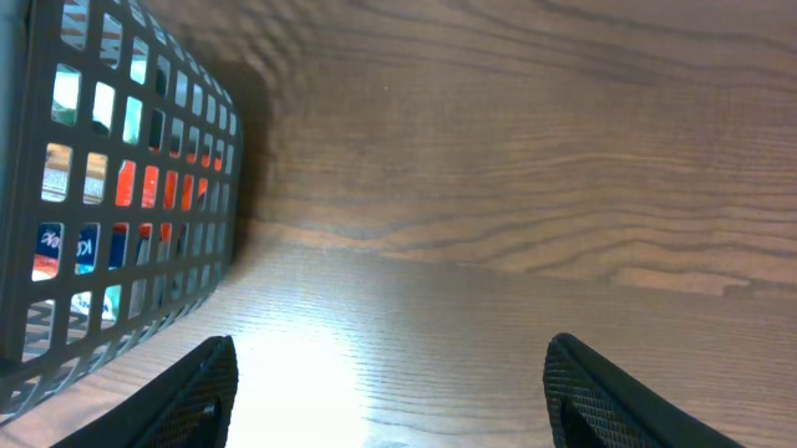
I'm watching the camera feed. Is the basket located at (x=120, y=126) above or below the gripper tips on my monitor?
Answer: above
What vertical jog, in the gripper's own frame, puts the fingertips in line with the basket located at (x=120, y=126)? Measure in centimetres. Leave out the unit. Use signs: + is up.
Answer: 2.9
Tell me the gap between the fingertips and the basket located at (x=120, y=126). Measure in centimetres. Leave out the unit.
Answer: 20.6
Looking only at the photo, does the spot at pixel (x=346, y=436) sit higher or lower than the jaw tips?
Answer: lower
